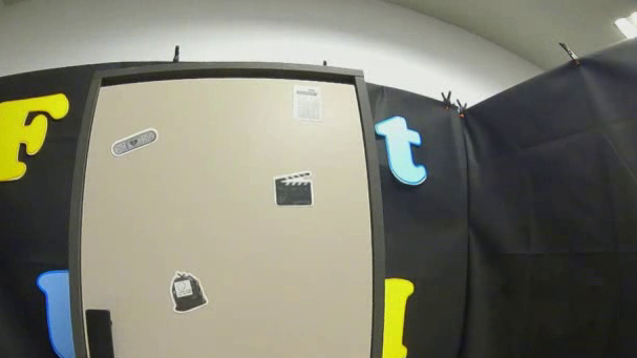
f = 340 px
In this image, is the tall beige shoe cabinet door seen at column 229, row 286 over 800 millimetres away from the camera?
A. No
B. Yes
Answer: A.
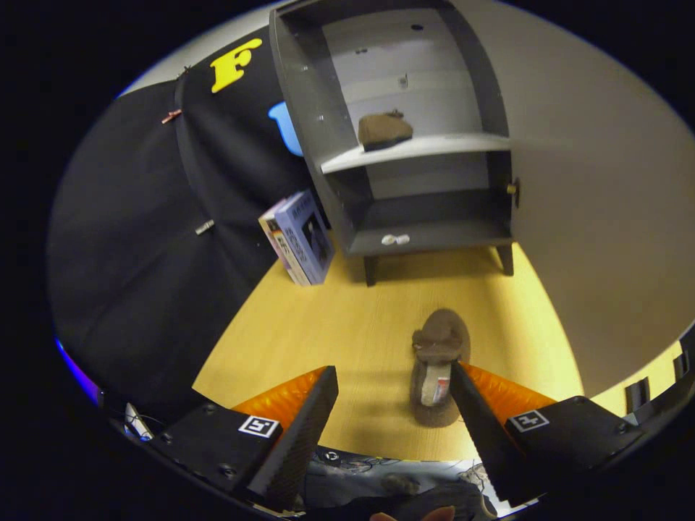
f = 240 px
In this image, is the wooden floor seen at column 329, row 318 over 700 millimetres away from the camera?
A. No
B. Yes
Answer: A.
